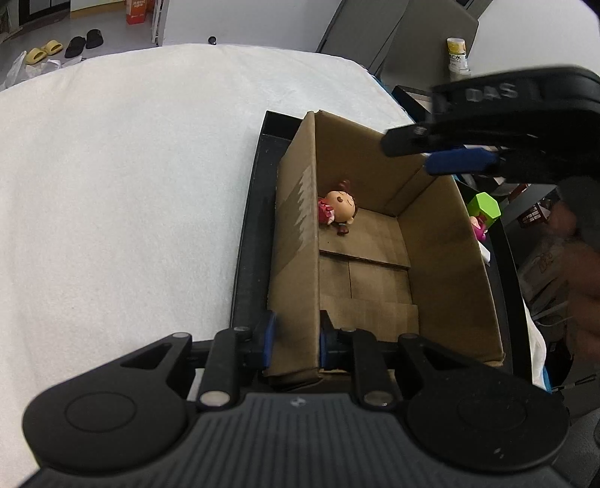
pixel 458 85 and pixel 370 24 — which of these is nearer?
pixel 458 85

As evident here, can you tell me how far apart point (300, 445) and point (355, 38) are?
163.5cm

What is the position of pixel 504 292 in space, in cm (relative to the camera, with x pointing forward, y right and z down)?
(36.0, 33.8, 6.6)

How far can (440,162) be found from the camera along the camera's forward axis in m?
0.148

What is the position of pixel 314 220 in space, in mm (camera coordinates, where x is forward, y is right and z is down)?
(146, 9, -16)

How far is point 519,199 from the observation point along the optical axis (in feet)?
1.612

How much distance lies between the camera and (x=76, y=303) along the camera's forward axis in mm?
165

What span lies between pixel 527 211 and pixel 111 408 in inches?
32.20

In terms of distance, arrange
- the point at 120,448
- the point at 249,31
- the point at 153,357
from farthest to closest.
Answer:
the point at 249,31 → the point at 153,357 → the point at 120,448

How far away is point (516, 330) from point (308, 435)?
17.26 inches

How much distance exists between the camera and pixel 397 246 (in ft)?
0.927

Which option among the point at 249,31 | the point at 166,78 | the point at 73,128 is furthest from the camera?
the point at 249,31

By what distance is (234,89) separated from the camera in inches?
14.05

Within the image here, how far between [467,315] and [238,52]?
54.6 centimetres

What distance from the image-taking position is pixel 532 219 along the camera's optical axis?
53.1 centimetres

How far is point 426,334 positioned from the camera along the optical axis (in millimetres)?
232

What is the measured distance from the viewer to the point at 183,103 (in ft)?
1.010

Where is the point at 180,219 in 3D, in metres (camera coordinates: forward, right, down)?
(0.233, -0.104, -0.029)

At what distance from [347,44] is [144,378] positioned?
1676 mm

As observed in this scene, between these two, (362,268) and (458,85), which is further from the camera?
(362,268)

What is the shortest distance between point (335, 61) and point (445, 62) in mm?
496

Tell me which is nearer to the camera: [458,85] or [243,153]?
[458,85]

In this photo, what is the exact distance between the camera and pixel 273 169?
0.996 feet
